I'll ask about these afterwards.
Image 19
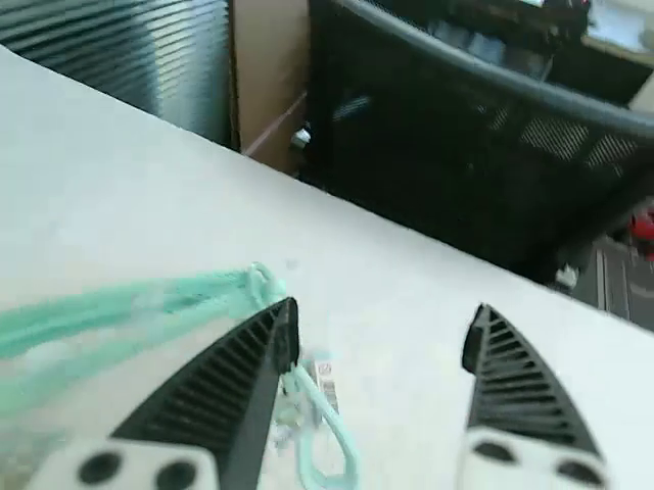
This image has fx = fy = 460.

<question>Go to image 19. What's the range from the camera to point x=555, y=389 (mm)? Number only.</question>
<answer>94</answer>
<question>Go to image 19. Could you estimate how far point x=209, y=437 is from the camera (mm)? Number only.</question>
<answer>82</answer>
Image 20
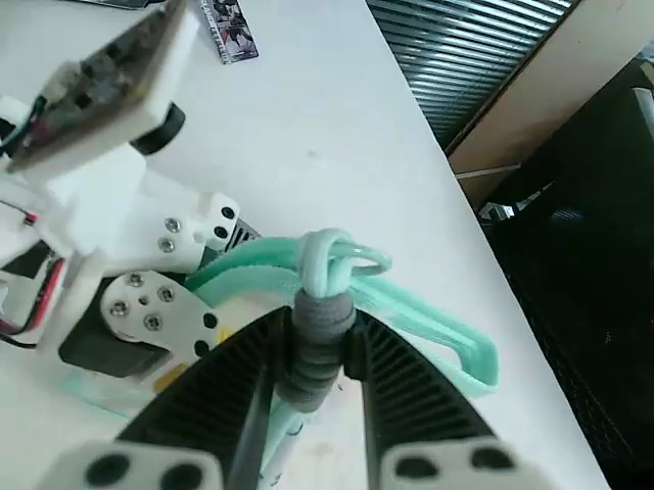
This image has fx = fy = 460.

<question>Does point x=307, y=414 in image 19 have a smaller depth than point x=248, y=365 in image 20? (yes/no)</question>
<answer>No</answer>
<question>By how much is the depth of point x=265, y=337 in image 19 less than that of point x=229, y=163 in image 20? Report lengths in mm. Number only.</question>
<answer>312</answer>
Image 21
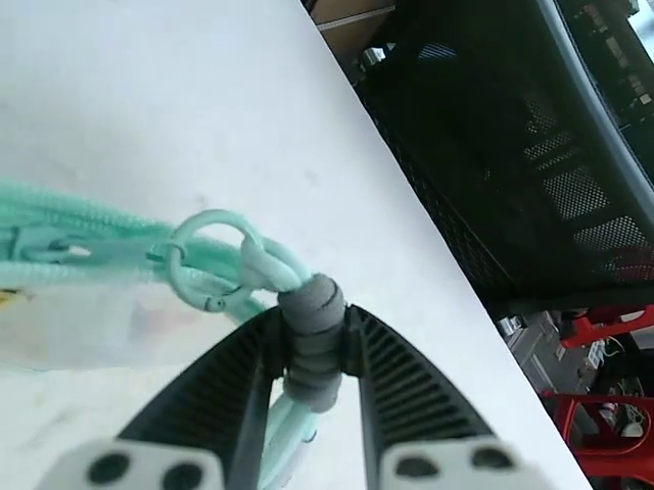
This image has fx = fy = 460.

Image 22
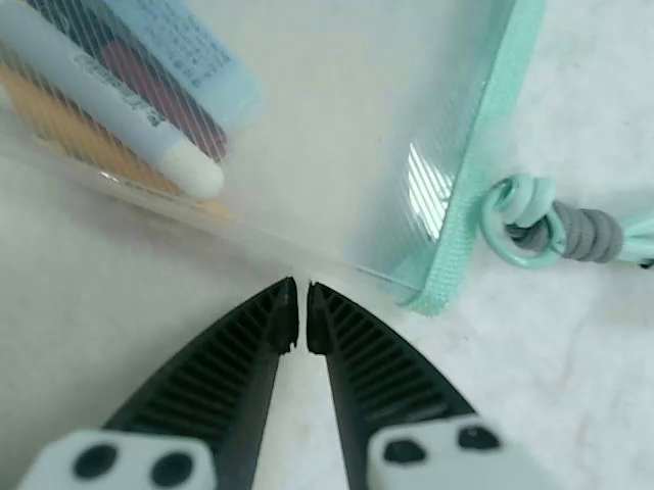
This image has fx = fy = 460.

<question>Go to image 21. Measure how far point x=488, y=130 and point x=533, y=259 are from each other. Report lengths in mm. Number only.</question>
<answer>187</answer>
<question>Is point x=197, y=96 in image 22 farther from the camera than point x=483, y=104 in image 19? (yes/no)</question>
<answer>No</answer>
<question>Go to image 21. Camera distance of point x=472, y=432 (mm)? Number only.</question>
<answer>87</answer>
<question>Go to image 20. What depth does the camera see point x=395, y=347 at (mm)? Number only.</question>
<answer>118</answer>
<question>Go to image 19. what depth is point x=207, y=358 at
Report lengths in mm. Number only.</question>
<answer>106</answer>
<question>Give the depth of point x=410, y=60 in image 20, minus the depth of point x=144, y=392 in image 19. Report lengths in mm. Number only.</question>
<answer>680</answer>
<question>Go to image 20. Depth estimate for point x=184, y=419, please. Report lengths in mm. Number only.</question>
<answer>89</answer>
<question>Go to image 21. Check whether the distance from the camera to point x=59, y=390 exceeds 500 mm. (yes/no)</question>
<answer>No</answer>
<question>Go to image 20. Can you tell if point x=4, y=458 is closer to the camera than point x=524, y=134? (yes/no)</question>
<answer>Yes</answer>
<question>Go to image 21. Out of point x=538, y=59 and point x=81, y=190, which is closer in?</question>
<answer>point x=81, y=190</answer>
